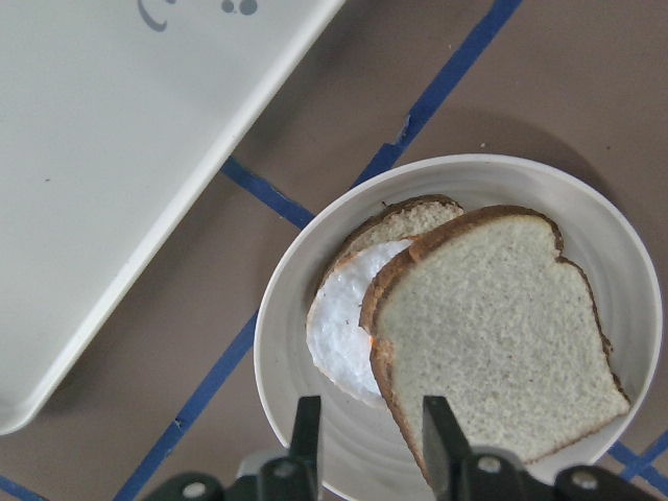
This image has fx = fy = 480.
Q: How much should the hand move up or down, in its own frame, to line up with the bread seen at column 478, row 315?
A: It's 25 mm up in the gripper's frame.
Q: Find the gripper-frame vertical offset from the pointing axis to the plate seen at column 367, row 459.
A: It's 67 mm down in the gripper's frame.
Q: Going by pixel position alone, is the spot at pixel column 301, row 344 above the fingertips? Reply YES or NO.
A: YES.
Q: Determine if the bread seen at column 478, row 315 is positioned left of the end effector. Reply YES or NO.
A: NO.
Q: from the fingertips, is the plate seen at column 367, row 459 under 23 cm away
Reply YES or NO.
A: YES.
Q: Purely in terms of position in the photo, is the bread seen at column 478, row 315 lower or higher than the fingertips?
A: In the photo, the bread seen at column 478, row 315 appears higher than the fingertips.
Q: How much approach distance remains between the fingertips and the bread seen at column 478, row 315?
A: Estimated 54 mm.
